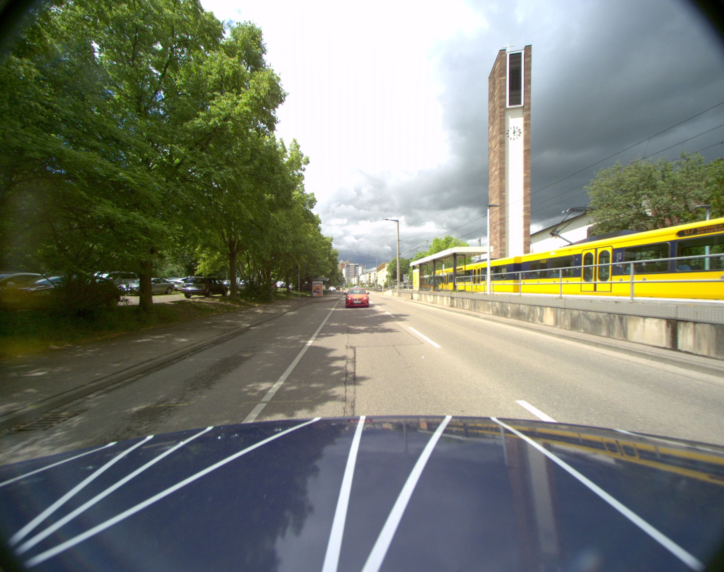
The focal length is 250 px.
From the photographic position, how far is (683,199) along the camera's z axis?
1510 cm

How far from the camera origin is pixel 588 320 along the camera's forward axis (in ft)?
20.9

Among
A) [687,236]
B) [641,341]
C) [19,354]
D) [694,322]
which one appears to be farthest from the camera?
[687,236]

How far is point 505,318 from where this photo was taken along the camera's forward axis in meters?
9.79

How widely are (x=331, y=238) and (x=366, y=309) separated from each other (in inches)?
1249

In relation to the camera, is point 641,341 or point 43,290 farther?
point 43,290

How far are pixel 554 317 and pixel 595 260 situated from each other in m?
7.12

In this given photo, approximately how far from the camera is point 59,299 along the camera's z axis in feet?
28.0

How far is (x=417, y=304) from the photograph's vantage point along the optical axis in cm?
2021

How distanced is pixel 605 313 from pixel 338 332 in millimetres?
7463

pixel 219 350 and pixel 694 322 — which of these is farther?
pixel 219 350

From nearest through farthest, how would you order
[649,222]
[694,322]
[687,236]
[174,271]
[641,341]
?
1. [694,322]
2. [641,341]
3. [687,236]
4. [649,222]
5. [174,271]

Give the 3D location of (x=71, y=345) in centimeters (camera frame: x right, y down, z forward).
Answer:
(-768, 148, 670)

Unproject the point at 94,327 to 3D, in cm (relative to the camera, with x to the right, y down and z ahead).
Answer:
(-854, 123, 809)

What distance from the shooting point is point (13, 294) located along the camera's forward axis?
8599 mm

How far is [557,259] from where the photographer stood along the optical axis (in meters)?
14.1

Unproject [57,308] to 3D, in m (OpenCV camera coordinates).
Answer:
(-9.59, 0.62, 7.96)

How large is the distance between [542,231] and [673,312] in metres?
69.4

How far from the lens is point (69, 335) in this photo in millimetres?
7421

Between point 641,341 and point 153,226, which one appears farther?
point 153,226

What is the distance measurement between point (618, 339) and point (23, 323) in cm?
1552

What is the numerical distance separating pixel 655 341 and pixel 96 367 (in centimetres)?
1134

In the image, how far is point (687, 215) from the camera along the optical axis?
14999 mm
